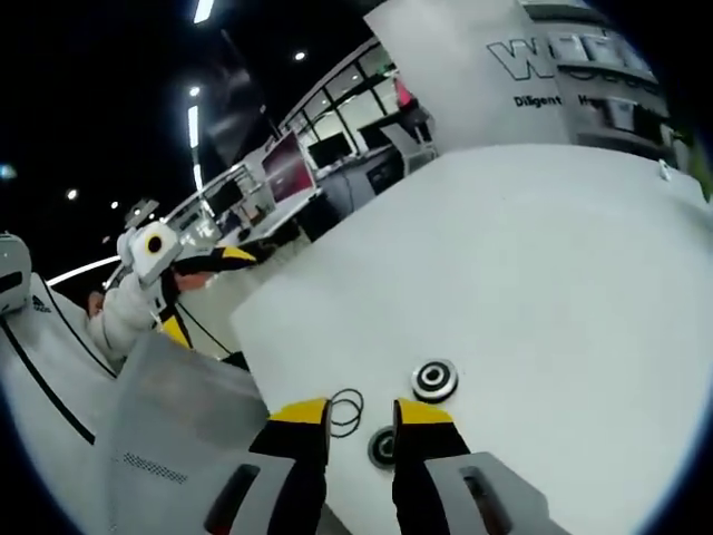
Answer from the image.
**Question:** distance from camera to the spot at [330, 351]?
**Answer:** 0.304 m

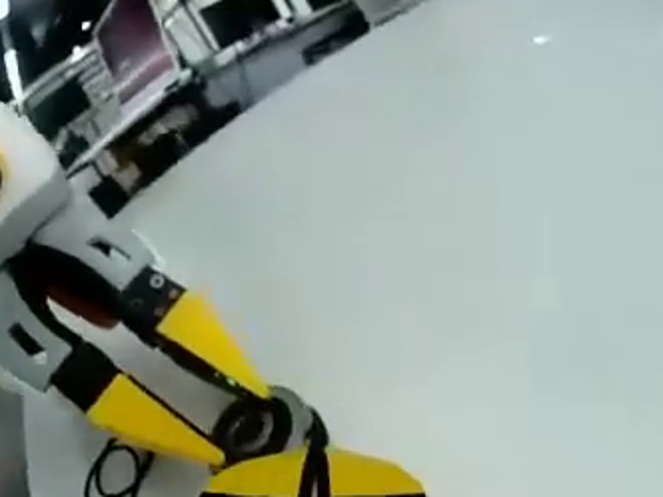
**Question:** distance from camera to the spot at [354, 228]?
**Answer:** 0.241 m

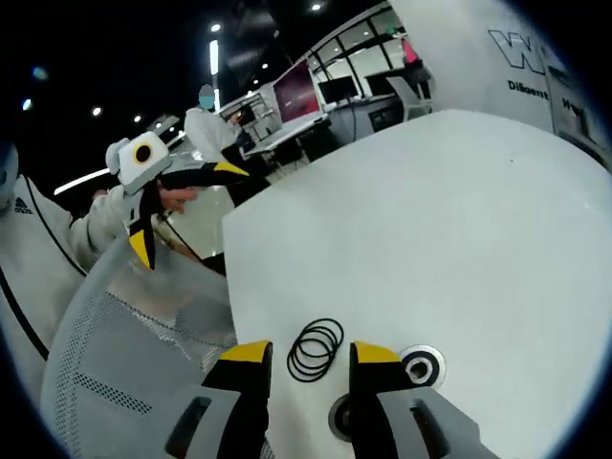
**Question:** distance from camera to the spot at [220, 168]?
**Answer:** 0.223 m

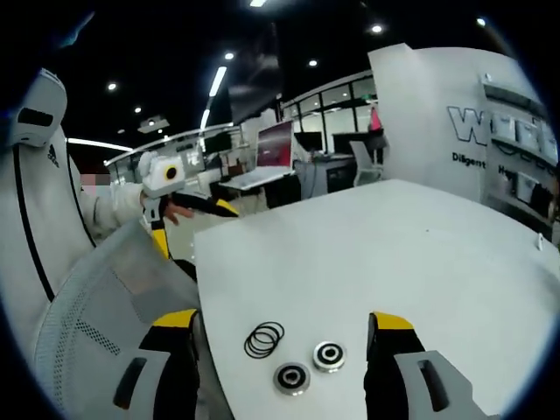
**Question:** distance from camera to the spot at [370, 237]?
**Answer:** 0.439 m

